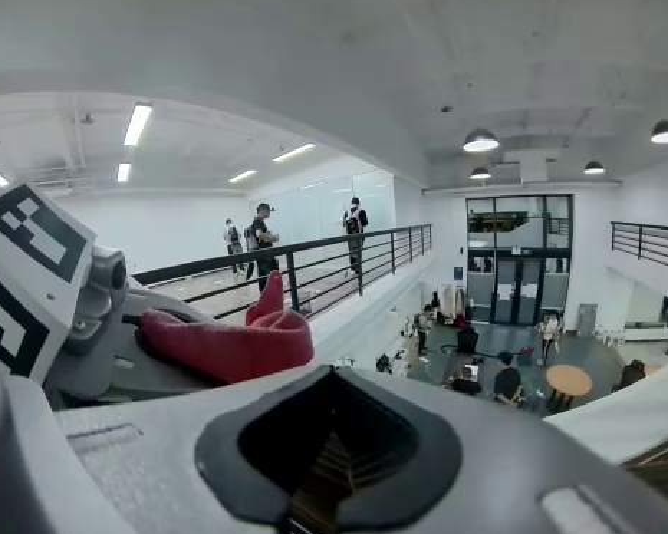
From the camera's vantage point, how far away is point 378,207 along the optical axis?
15.251 feet

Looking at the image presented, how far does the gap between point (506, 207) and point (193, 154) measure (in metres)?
9.48

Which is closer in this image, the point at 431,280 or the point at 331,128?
the point at 331,128

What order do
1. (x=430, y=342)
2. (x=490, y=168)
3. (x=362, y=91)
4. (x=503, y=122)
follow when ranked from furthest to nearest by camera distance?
(x=430, y=342)
(x=490, y=168)
(x=503, y=122)
(x=362, y=91)

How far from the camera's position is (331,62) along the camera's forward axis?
1.99 m

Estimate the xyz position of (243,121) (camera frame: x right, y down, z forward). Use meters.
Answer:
(-1.911, -3.055, 3.839)

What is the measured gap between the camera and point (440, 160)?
6.09 metres

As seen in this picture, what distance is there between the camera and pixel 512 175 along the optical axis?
4791 millimetres

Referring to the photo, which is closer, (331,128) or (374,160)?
(331,128)

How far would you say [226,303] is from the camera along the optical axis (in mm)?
3521

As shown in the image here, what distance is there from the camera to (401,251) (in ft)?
16.08

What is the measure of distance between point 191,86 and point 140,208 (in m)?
5.81

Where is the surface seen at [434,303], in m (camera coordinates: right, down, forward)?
(3.551, 1.309, 7.215)

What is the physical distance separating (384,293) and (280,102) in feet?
8.71

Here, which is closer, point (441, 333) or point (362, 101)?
point (362, 101)

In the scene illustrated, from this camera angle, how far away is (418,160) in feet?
16.56

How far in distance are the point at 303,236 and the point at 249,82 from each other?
188.62 inches

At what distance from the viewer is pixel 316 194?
5.57 metres

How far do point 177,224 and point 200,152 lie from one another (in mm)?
2222

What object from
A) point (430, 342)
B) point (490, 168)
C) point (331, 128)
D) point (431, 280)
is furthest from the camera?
point (431, 280)

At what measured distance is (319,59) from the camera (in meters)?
1.83

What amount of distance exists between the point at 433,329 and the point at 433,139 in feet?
19.41

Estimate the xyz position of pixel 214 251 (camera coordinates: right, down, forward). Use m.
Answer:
(-3.953, -0.487, 6.654)
